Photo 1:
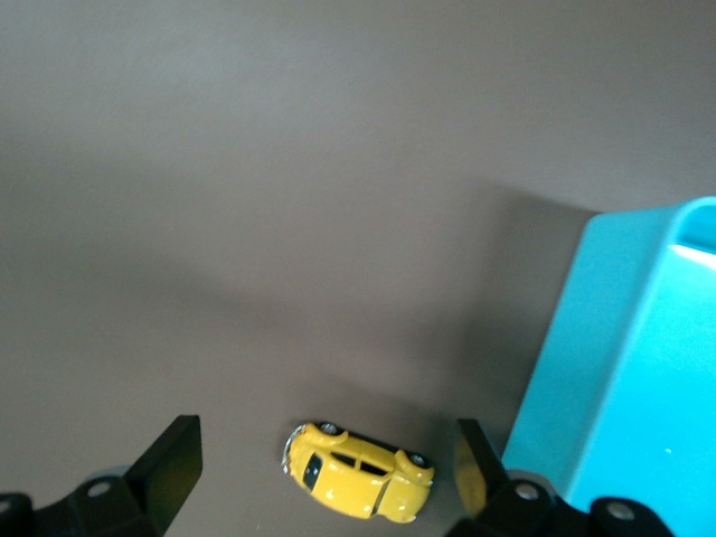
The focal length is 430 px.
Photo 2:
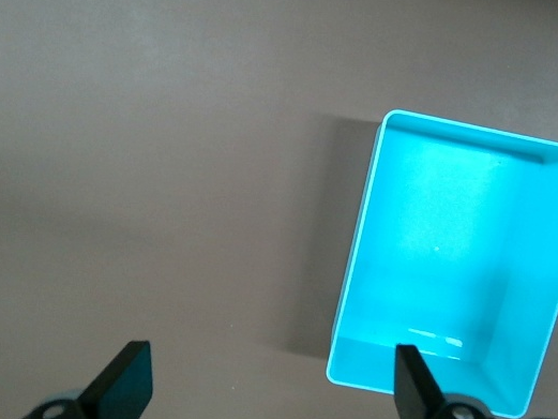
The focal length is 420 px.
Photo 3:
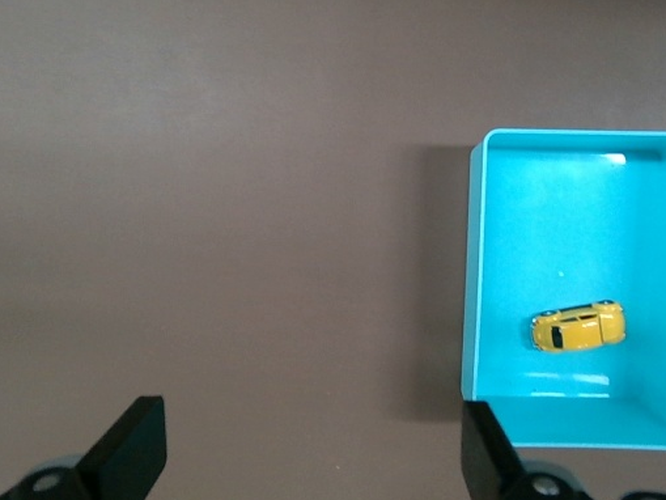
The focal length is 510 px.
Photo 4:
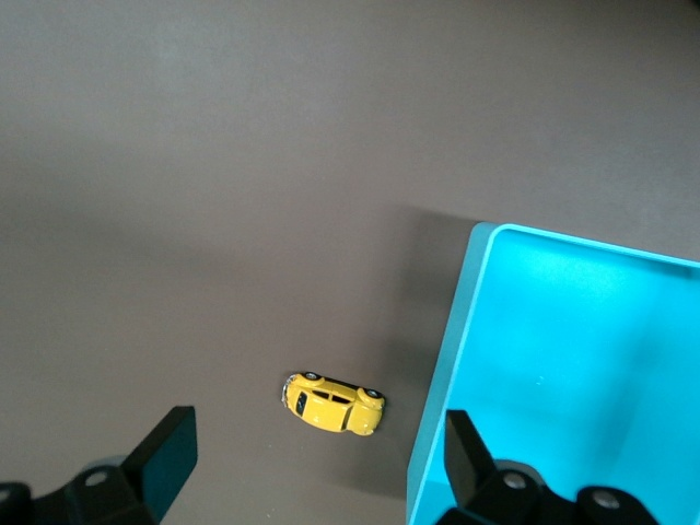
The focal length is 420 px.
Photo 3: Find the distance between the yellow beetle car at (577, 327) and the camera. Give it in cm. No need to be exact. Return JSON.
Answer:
{"answer_cm": 56}
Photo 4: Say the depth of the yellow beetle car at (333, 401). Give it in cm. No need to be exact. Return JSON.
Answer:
{"answer_cm": 44}
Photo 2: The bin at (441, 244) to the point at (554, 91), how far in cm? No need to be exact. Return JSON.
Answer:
{"answer_cm": 24}
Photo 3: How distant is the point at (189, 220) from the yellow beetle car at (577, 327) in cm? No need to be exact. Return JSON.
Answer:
{"answer_cm": 47}
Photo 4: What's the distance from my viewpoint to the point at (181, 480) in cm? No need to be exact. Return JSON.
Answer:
{"answer_cm": 14}
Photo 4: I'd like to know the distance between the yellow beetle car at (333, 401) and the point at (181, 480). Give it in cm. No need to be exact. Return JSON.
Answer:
{"answer_cm": 31}
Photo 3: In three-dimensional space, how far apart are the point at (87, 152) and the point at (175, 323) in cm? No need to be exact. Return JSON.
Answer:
{"answer_cm": 23}
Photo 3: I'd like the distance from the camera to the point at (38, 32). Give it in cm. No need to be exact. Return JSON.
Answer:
{"answer_cm": 59}
